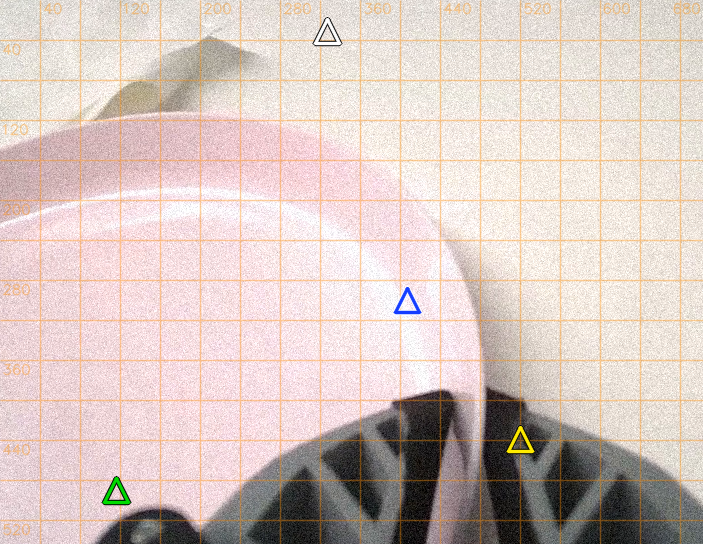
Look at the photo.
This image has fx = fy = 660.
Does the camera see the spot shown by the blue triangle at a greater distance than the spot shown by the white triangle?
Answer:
no
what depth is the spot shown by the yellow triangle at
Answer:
10.3 cm
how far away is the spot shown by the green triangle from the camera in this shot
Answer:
14.2 cm
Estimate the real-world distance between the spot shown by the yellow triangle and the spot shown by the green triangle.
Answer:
8.8 cm
